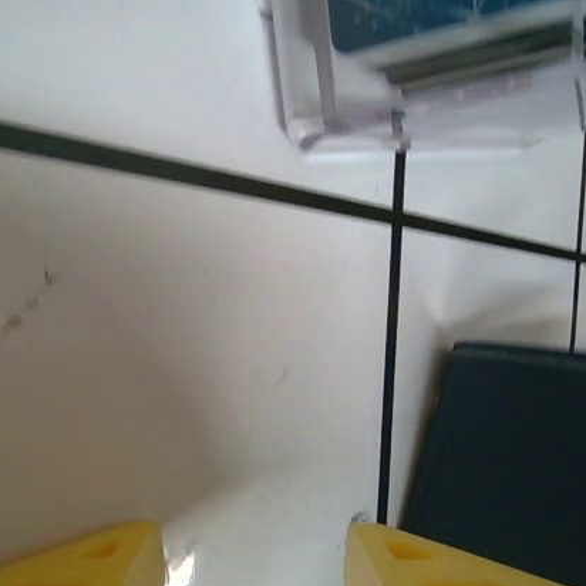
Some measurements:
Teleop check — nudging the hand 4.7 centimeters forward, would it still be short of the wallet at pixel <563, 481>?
no
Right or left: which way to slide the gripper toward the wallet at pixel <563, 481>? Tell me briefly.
To center on the wallet at pixel <563, 481>, the arm must translate right.
